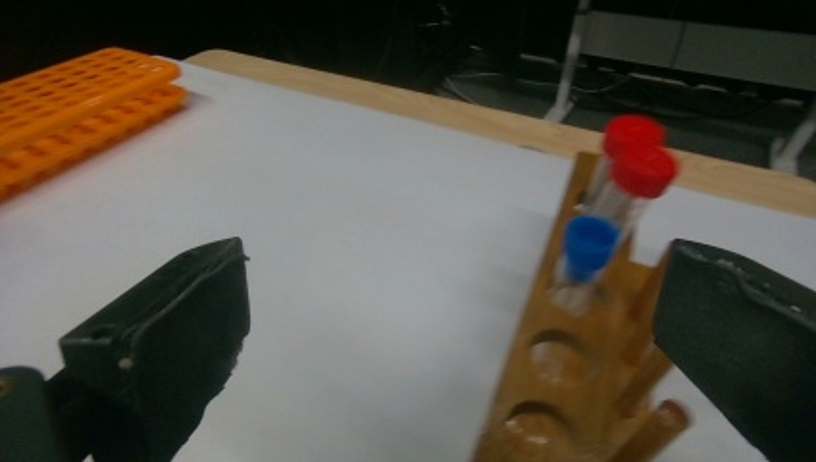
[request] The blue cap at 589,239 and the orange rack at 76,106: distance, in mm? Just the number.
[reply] 453
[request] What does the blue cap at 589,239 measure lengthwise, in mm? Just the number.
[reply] 21
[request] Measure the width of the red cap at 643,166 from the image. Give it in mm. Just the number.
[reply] 18
